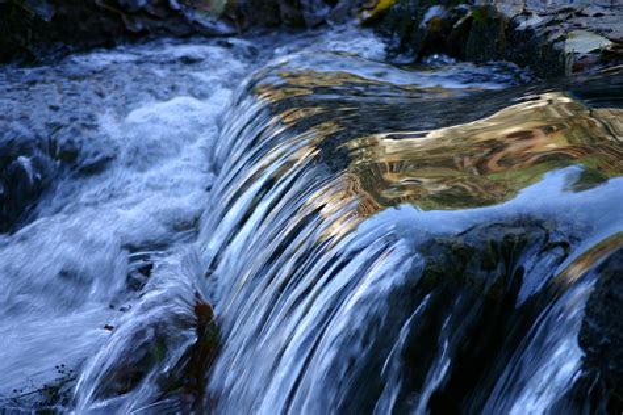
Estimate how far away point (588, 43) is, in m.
4.025
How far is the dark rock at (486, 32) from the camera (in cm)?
510.2
